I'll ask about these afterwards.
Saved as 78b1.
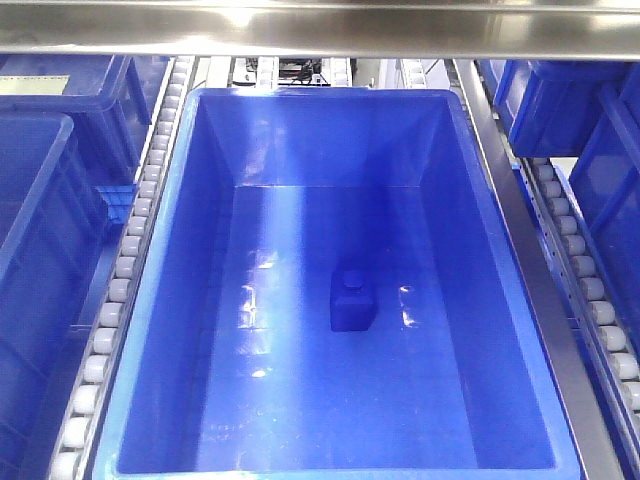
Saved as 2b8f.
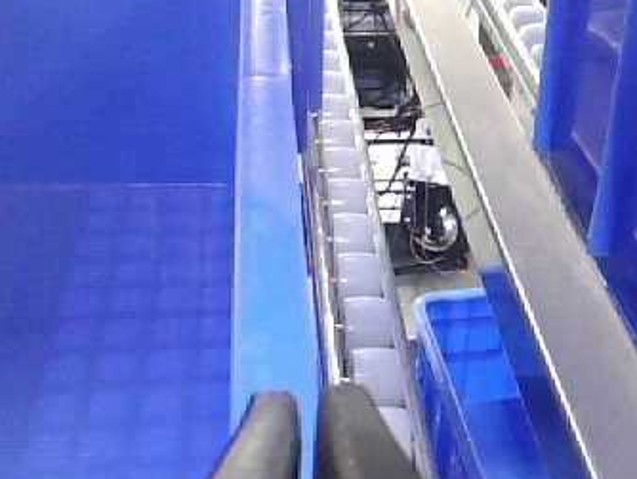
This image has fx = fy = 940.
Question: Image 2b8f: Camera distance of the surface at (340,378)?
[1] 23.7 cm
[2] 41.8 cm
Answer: 2

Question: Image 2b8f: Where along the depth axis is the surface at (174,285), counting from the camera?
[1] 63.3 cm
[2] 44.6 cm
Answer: 2

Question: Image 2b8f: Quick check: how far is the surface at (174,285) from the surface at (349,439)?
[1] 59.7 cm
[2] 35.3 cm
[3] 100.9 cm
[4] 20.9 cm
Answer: 2

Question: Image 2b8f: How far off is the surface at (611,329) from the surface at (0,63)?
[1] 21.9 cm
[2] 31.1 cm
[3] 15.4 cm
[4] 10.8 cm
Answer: 2

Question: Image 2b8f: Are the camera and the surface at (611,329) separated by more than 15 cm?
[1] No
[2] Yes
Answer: 2

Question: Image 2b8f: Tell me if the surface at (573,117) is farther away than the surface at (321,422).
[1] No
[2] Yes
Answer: 2

